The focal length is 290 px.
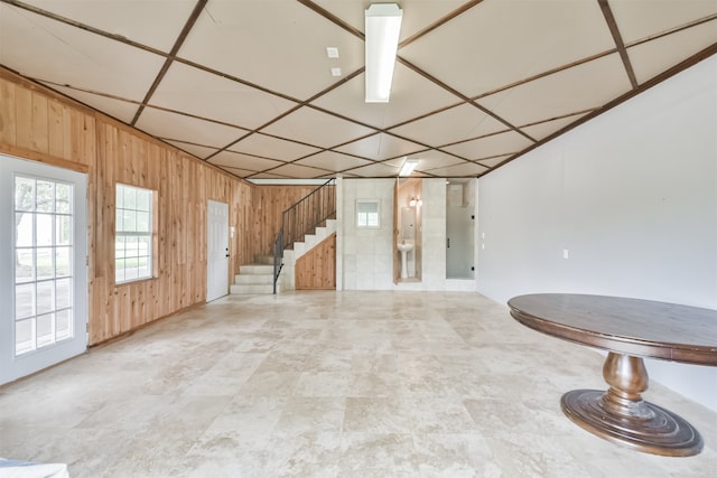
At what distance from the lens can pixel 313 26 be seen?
197 centimetres

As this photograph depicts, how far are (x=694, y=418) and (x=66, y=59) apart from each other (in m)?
5.50

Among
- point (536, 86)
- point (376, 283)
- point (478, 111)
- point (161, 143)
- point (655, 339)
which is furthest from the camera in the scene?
point (376, 283)

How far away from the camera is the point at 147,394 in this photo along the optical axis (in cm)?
244

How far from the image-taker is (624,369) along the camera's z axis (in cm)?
209

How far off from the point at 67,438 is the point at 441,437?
96.5 inches

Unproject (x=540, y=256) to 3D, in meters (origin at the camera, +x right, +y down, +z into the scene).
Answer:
(2.72, 0.27, 4.36)

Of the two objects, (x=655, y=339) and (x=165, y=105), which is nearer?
(x=655, y=339)

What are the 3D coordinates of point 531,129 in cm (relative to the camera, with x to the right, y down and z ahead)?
(226, -143, 381)

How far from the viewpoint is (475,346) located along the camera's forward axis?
11.5 feet

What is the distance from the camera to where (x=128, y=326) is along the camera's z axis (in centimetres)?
382

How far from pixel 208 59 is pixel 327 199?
19.0 ft

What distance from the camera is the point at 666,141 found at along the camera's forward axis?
255cm

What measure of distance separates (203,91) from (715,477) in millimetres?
4610

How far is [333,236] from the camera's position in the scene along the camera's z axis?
7359mm

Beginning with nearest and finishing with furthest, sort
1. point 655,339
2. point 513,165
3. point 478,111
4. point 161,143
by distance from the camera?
point 655,339, point 478,111, point 161,143, point 513,165

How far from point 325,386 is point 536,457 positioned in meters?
1.58

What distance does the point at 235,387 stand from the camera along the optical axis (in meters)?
2.55

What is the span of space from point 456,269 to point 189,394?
22.1 feet

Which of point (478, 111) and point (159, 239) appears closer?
point (478, 111)

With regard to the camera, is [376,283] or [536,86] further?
[376,283]

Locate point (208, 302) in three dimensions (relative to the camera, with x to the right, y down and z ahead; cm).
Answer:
(-294, 126, 573)

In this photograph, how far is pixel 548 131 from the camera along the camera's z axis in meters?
3.89
